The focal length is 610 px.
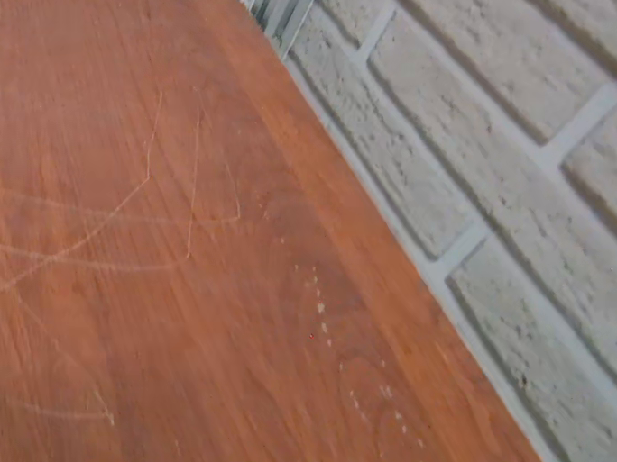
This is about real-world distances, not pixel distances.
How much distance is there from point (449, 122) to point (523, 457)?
19.7 centimetres

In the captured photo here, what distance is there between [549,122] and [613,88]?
0.103ft

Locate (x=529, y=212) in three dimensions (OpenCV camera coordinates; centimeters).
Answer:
(11.0, -0.9, 39.1)

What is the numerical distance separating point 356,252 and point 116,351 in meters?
0.150

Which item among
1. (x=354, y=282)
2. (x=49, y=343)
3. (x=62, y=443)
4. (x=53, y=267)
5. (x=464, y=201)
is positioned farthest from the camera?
(x=464, y=201)

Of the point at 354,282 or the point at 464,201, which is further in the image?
the point at 464,201

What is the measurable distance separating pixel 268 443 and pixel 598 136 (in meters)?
0.223

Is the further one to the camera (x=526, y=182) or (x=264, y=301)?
(x=526, y=182)

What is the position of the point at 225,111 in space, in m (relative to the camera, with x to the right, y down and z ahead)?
(-0.051, -0.068, 0.377)

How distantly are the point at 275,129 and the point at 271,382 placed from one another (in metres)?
0.169

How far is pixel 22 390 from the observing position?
205 millimetres

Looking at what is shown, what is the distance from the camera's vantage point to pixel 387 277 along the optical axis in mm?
343

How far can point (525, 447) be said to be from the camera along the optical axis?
311mm

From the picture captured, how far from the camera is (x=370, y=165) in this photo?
47.6cm

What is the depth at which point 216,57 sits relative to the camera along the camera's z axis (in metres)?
0.412

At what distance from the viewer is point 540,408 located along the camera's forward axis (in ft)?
1.263

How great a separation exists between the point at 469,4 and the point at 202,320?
25.7cm

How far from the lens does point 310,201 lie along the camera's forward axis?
35.8cm

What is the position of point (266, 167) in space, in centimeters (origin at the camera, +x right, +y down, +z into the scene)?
(-2.6, -3.4, 36.1)

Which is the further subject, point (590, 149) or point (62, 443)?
point (590, 149)

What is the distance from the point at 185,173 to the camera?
1.077ft

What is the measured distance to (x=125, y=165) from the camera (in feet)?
1.022

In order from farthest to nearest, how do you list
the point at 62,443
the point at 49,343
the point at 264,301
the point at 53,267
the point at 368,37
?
the point at 368,37, the point at 264,301, the point at 53,267, the point at 49,343, the point at 62,443
